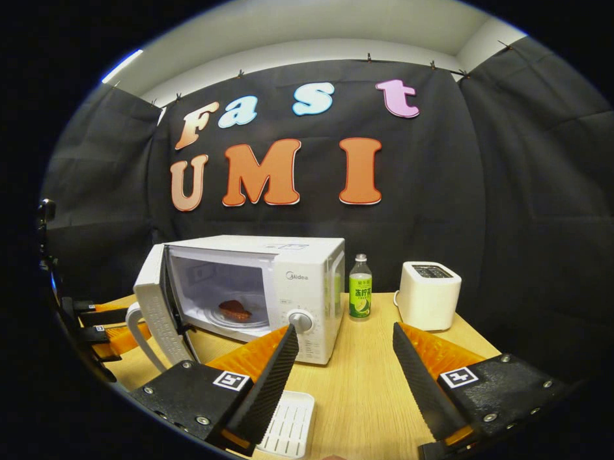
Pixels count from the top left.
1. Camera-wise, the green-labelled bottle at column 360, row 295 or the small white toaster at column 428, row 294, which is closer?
I'd say the small white toaster.
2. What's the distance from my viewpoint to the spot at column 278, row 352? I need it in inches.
I'd say 4.2 inches.
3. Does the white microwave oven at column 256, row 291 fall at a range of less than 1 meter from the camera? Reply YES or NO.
YES.
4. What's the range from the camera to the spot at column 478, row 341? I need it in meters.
It's about 0.273 meters away.
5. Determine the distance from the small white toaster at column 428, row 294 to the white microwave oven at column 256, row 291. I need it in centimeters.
Best guess: 52.3 centimeters.
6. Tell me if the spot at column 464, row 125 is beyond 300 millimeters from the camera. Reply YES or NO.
YES.
